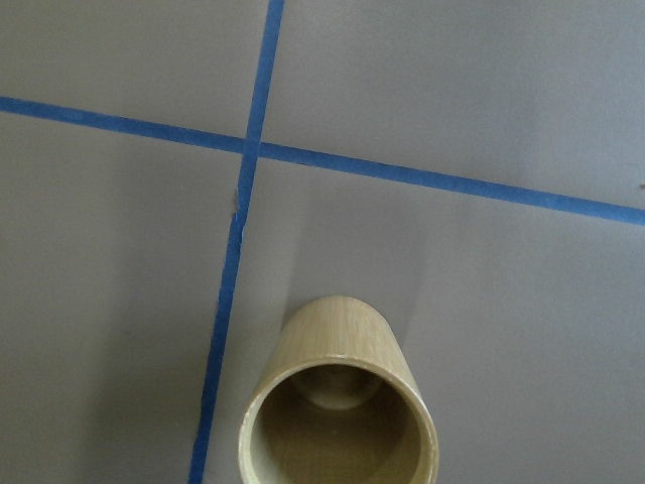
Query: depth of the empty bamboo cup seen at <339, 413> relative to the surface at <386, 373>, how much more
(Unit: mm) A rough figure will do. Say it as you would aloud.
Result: One hundred sixteen millimetres
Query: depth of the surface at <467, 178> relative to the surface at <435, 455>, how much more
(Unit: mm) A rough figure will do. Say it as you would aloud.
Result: One hundred fifteen millimetres
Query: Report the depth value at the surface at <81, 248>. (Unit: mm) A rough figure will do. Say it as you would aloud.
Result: Three hundred sixteen millimetres
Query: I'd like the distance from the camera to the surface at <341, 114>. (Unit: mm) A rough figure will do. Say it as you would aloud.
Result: Three hundred seven millimetres
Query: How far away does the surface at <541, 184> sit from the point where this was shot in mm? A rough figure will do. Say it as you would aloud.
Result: Three hundred seven millimetres
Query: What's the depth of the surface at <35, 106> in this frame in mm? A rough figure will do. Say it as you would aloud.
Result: Three hundred ten millimetres
